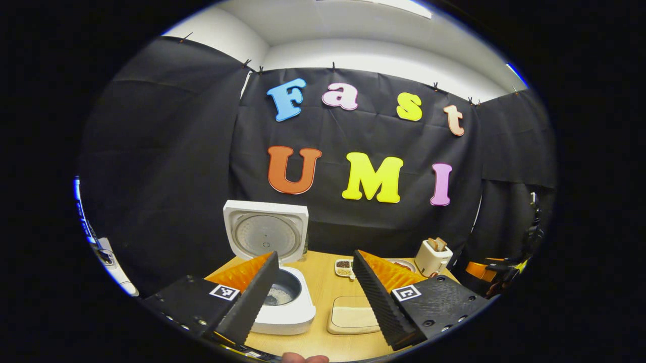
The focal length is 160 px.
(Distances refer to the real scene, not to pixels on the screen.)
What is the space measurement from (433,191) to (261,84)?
4.929ft

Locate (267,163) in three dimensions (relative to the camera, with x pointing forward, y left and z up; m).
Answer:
(0.995, 0.351, 0.147)

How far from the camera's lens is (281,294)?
0.432 m

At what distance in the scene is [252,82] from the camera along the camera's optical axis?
3.076 ft

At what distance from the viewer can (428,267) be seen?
561 millimetres

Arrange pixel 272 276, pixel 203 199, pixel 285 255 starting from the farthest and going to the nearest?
pixel 203 199 > pixel 285 255 > pixel 272 276

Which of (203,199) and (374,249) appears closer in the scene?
(203,199)

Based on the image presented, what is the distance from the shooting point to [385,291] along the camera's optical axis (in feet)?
0.231

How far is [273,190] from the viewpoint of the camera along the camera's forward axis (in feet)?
3.241

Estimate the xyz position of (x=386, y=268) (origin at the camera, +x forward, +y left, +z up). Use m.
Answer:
(0.102, -0.050, -0.076)

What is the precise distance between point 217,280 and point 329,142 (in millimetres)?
960

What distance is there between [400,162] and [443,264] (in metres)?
0.730

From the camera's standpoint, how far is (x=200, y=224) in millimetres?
747

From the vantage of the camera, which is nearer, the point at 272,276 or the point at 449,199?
the point at 272,276

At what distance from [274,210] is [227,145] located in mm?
803

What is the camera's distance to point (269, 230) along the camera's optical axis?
44.4 centimetres

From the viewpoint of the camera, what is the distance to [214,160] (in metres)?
0.836

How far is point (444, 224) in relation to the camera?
2.754 ft

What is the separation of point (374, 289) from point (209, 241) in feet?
3.613

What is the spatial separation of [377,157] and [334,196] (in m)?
0.372

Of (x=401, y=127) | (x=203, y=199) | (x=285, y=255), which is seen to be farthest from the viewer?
(x=401, y=127)

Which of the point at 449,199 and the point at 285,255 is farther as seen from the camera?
the point at 449,199

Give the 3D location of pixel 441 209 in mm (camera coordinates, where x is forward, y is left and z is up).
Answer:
(842, -792, -199)
